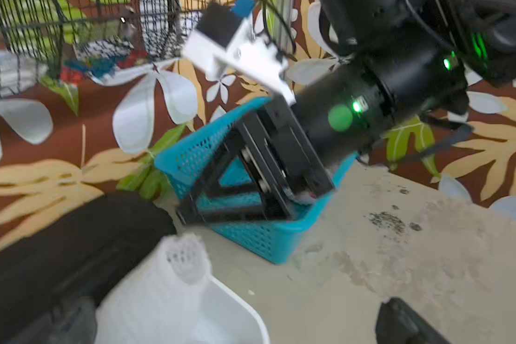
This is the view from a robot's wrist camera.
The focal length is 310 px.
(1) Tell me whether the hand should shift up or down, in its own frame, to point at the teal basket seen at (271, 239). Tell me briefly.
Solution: Move down.
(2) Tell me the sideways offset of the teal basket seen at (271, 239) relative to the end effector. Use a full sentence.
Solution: Seen from the wrist camera, the teal basket seen at (271, 239) is offset from the fingertips by 4 cm right.
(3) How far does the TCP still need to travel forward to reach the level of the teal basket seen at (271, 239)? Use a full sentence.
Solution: The axial distance from the jaws to the teal basket seen at (271, 239) is 25 cm.
